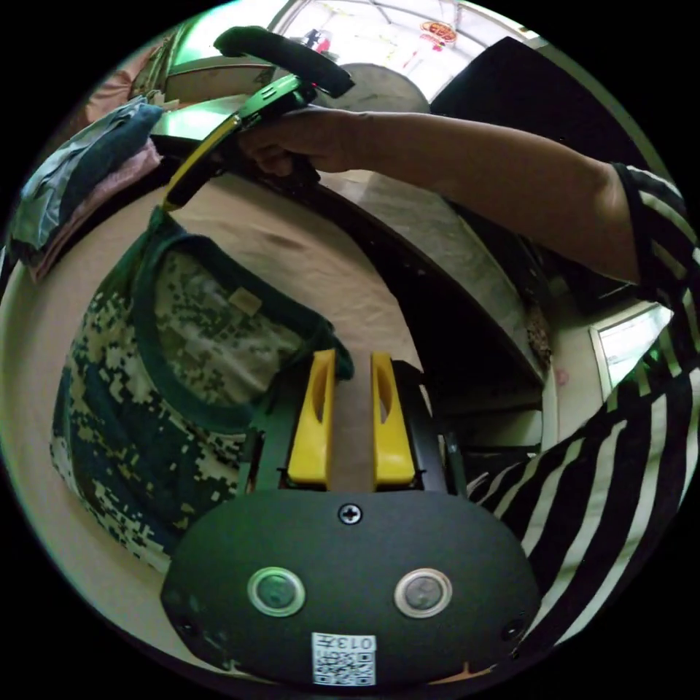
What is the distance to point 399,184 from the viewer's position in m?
0.416

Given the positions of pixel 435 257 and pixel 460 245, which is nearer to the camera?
pixel 435 257

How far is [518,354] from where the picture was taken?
19.08 inches

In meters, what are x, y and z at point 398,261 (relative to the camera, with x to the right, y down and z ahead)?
(0.092, -0.188, 0.384)

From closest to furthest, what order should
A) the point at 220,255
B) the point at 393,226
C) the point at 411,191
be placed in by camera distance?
1. the point at 220,255
2. the point at 393,226
3. the point at 411,191

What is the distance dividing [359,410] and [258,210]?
368 millimetres

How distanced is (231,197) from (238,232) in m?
0.099

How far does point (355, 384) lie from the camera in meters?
0.280

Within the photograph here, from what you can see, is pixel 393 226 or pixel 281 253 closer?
pixel 281 253

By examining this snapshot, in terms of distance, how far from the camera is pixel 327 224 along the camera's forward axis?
34.1 centimetres

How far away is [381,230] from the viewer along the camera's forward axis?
347mm

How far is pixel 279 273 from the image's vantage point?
10.85 inches

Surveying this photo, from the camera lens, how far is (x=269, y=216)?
0.290 m

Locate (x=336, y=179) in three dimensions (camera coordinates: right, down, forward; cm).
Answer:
(-3.3, -34.4, 31.6)

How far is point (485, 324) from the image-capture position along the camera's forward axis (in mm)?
452

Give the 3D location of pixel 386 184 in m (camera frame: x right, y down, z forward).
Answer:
(0.081, -0.408, 0.390)

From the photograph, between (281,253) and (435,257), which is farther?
(435,257)

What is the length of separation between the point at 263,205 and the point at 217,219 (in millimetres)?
89

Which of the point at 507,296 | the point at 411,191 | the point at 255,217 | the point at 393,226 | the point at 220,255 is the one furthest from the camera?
the point at 507,296

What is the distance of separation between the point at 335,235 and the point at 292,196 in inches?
5.01

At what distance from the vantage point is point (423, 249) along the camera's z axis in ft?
1.210

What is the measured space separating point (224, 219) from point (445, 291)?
1.472 ft

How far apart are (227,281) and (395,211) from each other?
13.97 inches
